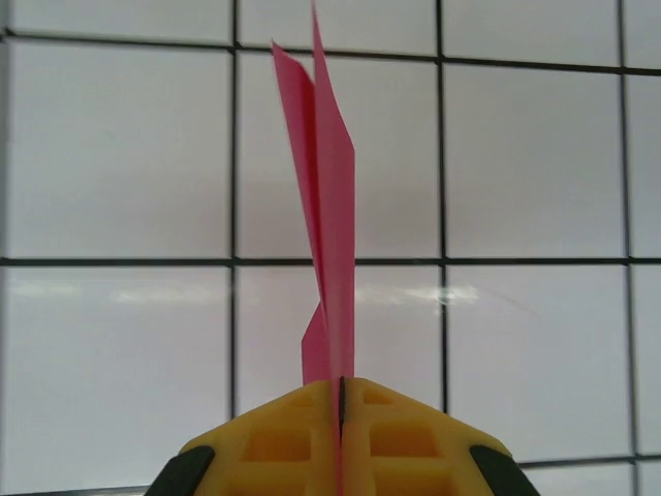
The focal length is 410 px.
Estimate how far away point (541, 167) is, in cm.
20.6
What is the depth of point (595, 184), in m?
0.209
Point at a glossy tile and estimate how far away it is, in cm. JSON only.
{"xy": [538, 343], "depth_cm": 20.2}
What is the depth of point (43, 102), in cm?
18.0
